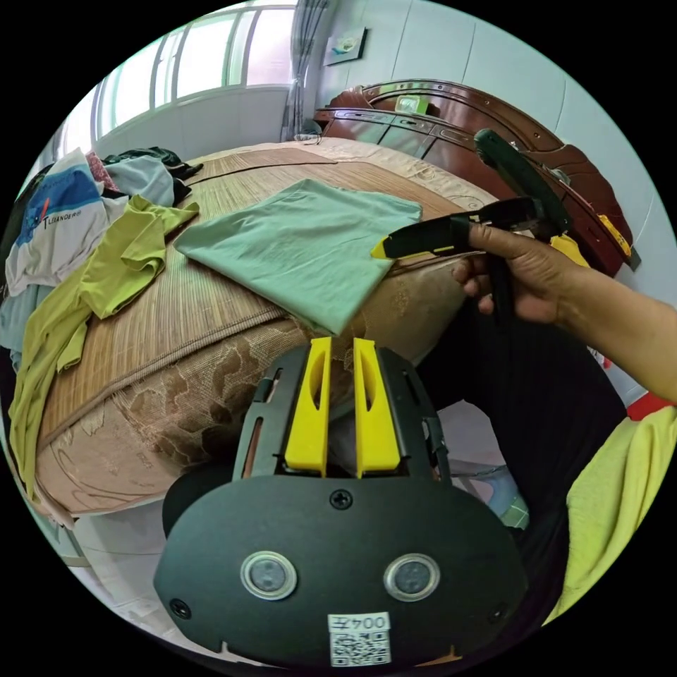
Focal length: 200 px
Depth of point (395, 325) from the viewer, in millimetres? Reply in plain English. About 475 millimetres from the camera.
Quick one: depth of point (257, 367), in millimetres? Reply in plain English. Around 338 millimetres.
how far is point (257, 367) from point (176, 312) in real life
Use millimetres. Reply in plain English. Around 225 millimetres.
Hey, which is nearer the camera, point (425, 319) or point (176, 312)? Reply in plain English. I'd say point (176, 312).
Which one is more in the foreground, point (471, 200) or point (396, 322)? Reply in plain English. point (396, 322)
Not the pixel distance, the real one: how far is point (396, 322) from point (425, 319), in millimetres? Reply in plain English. About 123 millimetres.
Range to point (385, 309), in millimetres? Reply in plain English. Roughly 447 millimetres.
